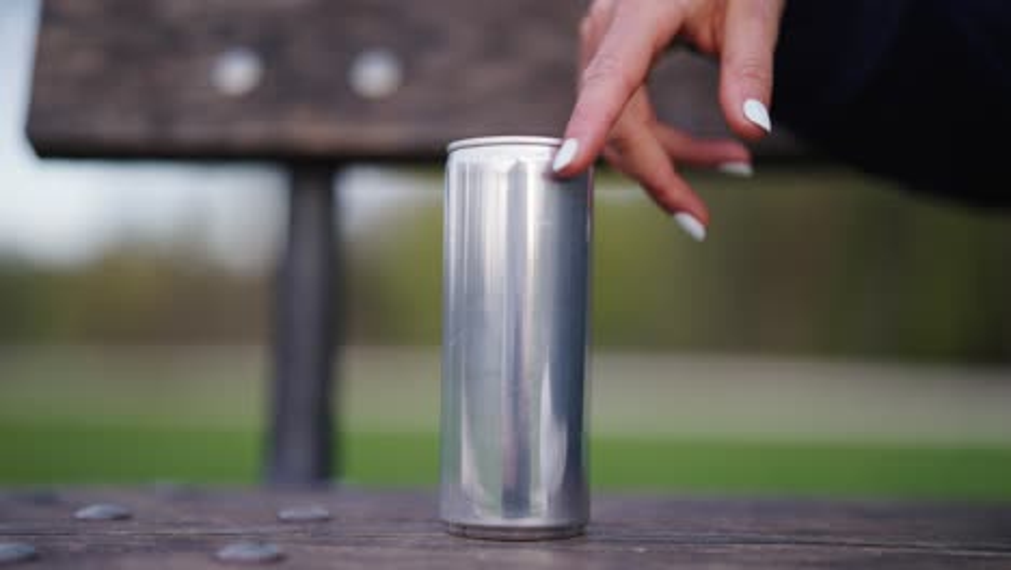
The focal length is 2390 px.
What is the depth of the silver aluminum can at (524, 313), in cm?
85.8
